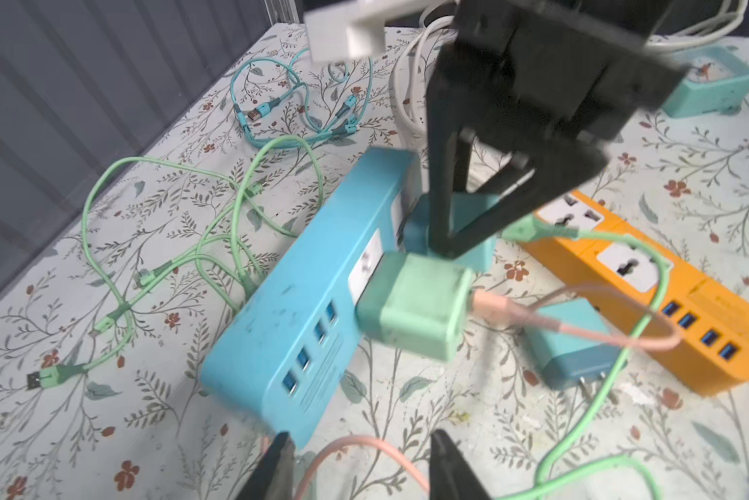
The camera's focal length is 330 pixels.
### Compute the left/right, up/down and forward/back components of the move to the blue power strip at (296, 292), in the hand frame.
2.6 cm to the left, 1.4 cm up, 5.5 cm forward

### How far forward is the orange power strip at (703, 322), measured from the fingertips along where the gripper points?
9.6 cm

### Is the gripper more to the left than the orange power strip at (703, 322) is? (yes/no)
Yes

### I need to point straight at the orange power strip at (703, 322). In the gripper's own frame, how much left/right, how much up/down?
20.5 cm to the right, 3.2 cm down

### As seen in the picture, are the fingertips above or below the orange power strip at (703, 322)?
Below

